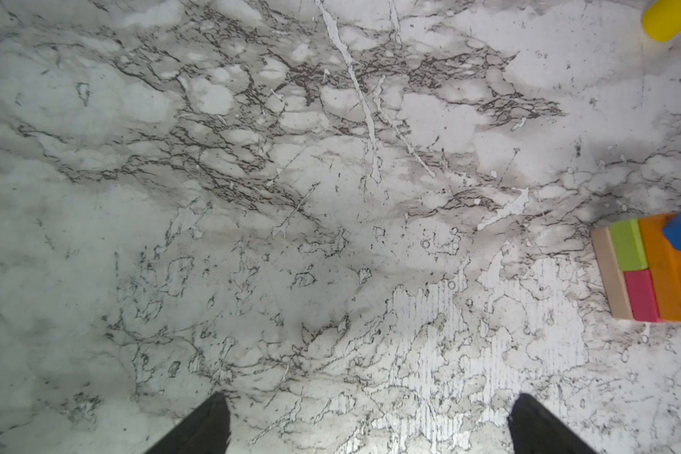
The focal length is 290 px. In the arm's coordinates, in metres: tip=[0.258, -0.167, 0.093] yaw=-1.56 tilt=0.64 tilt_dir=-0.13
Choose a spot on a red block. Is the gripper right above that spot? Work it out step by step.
Red block: pixel (639, 279)
Going straight down, the gripper lands at: (351, 355)
Offset right in the picture ≈ 0.176 m
Offset up in the picture ≈ 0.043 m
Picture right, in the arm's axes = (cos(yaw), sin(yaw)) = (cos(-1.56), sin(-1.56)) = (0.011, -1.000)
Picture up, in the arm's axes = (-sin(yaw), cos(yaw)) = (1.000, 0.011)
Move = offset right × picture right + offset up × picture up = 0.176 × (0.011, -1.000) + 0.043 × (1.000, 0.011) = (0.045, -0.176) m
Target = tip + move = (0.258, -0.167) + (0.045, -0.176) = (0.303, -0.343) m
Length of the move = √(0.045² + (-0.176)²) = 0.182 m
Lined up (within 0.02 m)? 0.182 ≥ 0.02, so no
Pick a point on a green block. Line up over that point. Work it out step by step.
Green block: pixel (627, 239)
Going straight down, the gripper lands at: (351, 355)
Offset right in the picture ≈ 0.172 m
Offset up in the picture ≈ 0.067 m
Picture right, in the arm's axes = (cos(yaw), sin(yaw)) = (cos(-1.56), sin(-1.56)) = (0.011, -1.000)
Picture up, in the arm's axes = (-sin(yaw), cos(yaw)) = (1.000, 0.011)
Move = offset right × picture right + offset up × picture up = 0.172 × (0.011, -1.000) + 0.067 × (1.000, 0.011) = (0.069, -0.171) m
Target = tip + move = (0.258, -0.167) + (0.069, -0.171) = (0.327, -0.338) m
Length of the move = √(0.069² + (-0.171)²) = 0.184 m
Lined up to begin with (within 0.02 m)? 0.184 ≥ 0.02, so no
